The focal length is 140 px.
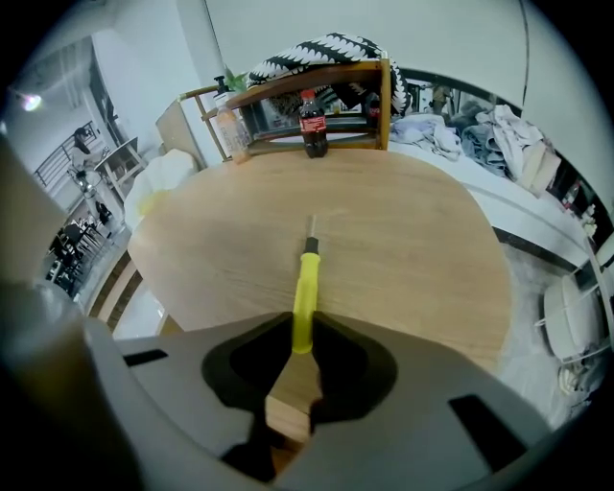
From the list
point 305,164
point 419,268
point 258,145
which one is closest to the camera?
point 419,268

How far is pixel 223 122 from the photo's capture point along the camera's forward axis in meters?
0.340

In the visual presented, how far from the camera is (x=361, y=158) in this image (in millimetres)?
310

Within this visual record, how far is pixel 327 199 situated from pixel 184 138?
1.513 meters

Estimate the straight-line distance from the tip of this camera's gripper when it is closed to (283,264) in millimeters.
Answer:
65

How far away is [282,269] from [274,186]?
0.197 m

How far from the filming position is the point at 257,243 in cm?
19.0

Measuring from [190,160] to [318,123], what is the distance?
1.299 m

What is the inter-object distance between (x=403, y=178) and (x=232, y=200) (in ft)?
1.128

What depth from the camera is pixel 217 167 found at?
526mm

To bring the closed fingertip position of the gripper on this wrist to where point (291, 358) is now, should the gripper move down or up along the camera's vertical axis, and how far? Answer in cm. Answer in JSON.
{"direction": "down", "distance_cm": 4.5}

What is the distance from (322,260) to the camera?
0.155m

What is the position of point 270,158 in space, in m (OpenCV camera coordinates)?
(-0.111, -0.273, 0.421)

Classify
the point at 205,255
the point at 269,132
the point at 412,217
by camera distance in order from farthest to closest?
the point at 269,132
the point at 205,255
the point at 412,217

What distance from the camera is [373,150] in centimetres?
34.2

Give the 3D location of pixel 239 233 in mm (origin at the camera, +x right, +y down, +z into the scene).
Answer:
(-99, -16, 210)

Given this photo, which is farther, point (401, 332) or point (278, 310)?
point (278, 310)

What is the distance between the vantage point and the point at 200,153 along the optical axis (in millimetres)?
988

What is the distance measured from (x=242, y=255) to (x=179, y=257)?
5.35 inches

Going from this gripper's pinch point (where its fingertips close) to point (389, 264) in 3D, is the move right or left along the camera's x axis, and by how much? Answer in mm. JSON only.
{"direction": "right", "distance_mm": 95}

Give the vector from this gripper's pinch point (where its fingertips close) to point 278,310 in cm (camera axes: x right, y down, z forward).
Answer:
(-1.7, 0.9, 2.2)

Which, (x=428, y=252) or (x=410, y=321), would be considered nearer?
(x=410, y=321)

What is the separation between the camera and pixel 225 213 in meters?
0.257

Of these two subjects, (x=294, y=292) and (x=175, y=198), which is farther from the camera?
(x=175, y=198)

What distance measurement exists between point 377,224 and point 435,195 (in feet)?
0.462

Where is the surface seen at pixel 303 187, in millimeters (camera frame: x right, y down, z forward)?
(-2, -105, 259)

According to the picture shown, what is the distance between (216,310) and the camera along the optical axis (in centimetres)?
13.8
